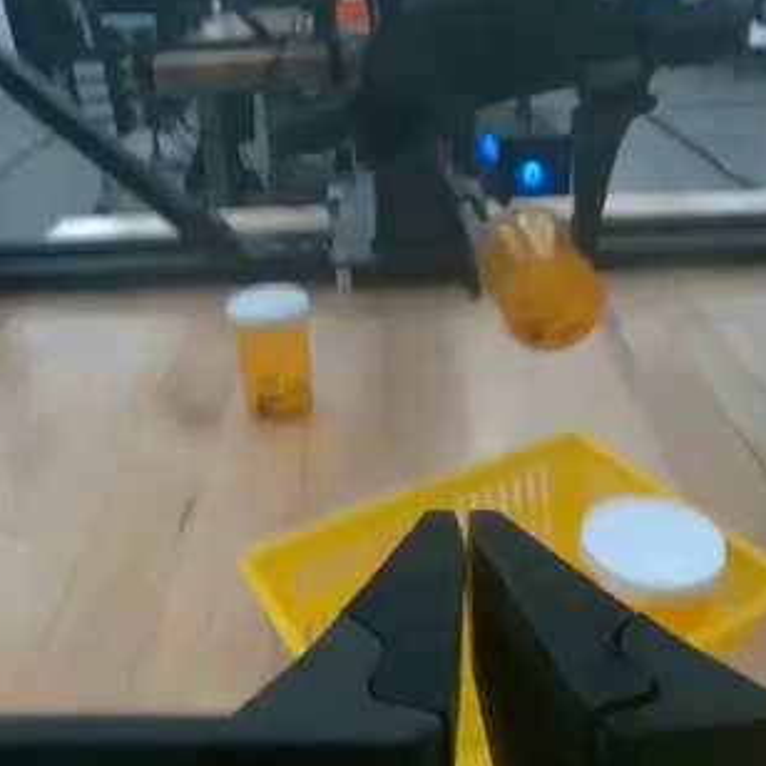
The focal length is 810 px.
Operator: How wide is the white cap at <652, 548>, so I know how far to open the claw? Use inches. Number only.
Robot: 2
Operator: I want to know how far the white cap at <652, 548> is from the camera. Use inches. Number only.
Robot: 10
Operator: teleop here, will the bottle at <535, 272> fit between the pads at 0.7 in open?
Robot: Nope.
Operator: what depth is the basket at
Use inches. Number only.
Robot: 13
